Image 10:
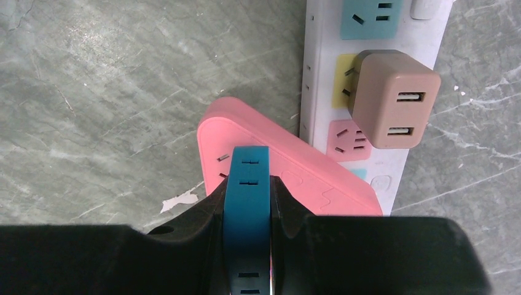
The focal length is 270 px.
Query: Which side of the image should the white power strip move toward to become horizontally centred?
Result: left
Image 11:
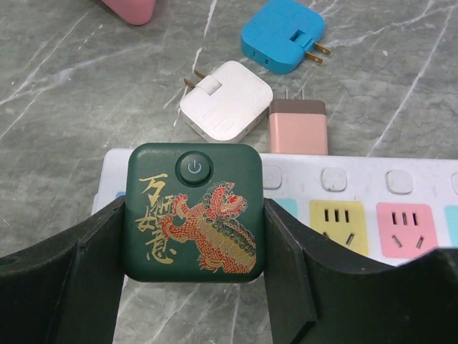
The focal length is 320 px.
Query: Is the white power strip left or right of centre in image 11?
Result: right
